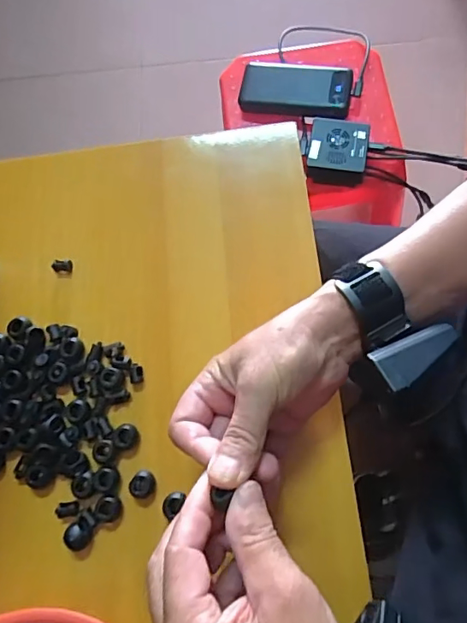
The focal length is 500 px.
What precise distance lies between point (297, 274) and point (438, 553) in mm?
291

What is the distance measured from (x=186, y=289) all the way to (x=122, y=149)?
138mm

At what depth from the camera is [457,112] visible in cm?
92.7

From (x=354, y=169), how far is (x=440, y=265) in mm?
301

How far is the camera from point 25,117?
1.052 metres

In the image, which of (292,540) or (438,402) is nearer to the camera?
(292,540)

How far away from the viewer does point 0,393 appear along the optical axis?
1.334 feet

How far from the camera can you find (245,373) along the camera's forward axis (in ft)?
1.028

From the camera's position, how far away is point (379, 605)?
1.006 ft

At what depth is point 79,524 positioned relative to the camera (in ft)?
1.270

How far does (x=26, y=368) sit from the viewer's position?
40.8cm

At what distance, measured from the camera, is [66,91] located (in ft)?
3.338

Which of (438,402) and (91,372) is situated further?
(438,402)

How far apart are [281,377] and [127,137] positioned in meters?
0.931

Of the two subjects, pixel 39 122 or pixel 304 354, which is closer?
pixel 304 354

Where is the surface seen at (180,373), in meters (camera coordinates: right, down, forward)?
(-0.038, 0.044, 0.401)

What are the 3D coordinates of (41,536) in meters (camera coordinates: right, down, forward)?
(-0.130, 0.151, 0.397)

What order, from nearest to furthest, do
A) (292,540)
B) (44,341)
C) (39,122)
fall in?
(292,540) < (44,341) < (39,122)

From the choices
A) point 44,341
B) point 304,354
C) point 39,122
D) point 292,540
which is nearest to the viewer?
point 304,354

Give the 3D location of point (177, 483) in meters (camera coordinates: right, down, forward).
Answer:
(-0.037, 0.117, 0.385)

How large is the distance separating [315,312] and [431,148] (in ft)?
2.667

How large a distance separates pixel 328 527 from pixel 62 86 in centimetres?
97.2

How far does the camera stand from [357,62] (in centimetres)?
66.2
